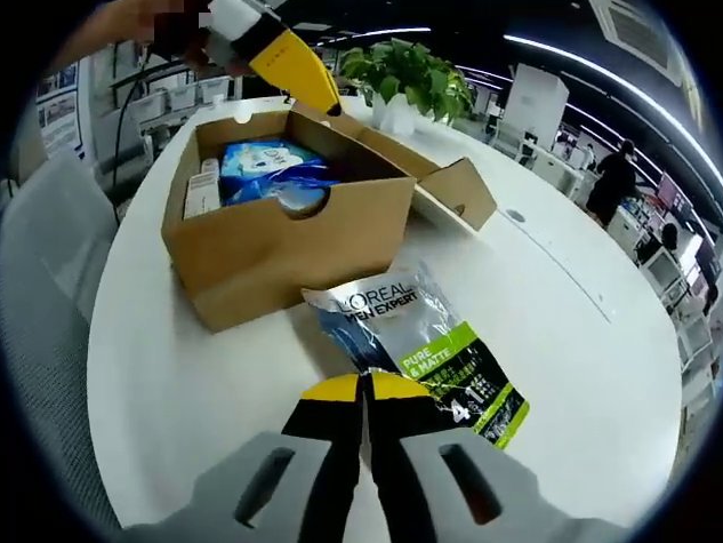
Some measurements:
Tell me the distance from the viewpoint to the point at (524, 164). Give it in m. 2.419
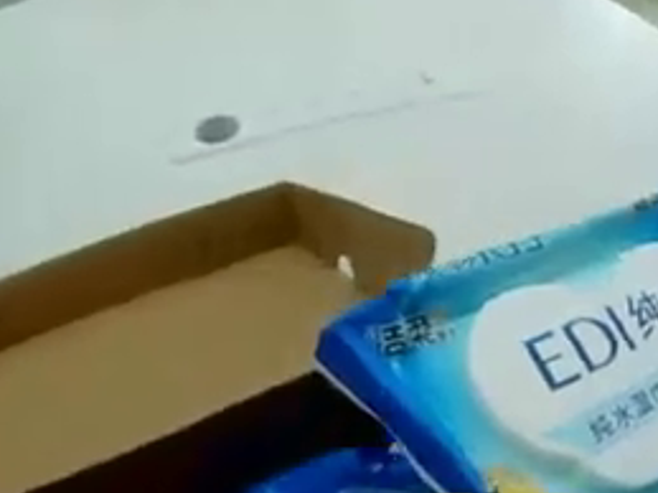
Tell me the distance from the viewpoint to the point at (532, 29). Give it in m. 0.633
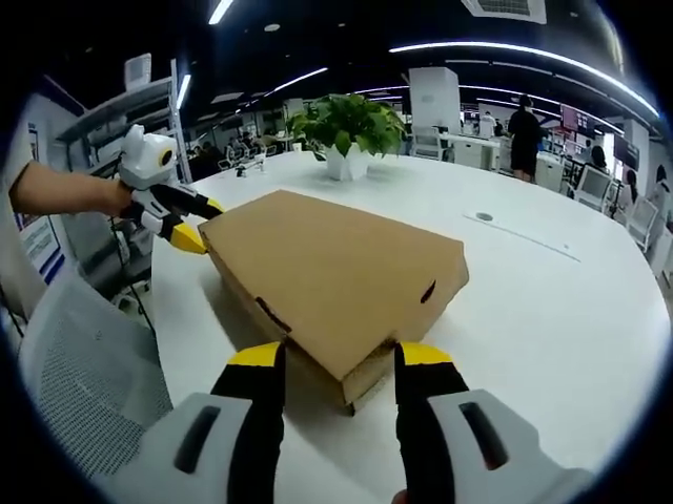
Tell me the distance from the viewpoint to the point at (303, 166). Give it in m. 1.035
